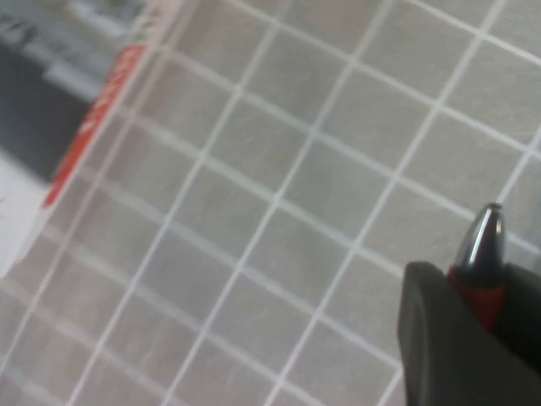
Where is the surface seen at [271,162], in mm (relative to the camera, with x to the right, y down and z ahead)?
(1, -21, 269)

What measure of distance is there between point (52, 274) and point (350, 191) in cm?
17.4

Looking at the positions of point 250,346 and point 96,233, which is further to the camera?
point 96,233

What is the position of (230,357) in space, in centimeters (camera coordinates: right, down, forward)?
(-2.1, 8.1, 26.9)

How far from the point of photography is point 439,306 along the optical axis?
93 millimetres

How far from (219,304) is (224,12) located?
0.156m

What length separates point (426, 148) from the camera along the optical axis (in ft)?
0.828

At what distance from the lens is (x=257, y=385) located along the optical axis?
10.47 inches

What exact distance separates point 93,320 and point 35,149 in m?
0.099

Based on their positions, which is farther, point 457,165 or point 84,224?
point 84,224

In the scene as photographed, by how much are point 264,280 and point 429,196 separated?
0.304 feet

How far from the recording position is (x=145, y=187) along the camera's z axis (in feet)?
0.930

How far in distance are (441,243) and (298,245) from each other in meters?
0.070

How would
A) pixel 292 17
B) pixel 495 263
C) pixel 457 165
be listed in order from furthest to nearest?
pixel 292 17, pixel 457 165, pixel 495 263

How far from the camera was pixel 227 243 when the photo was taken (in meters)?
0.272

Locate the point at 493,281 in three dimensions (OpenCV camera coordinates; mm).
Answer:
(46, 16, 108)

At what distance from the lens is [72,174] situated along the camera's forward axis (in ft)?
0.958

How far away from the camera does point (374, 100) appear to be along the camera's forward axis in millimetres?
258

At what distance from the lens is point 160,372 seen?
0.909ft

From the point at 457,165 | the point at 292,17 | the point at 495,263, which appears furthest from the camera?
the point at 292,17

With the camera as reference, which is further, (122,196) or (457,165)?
(122,196)

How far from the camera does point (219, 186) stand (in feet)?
0.901

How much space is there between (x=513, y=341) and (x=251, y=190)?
0.180m
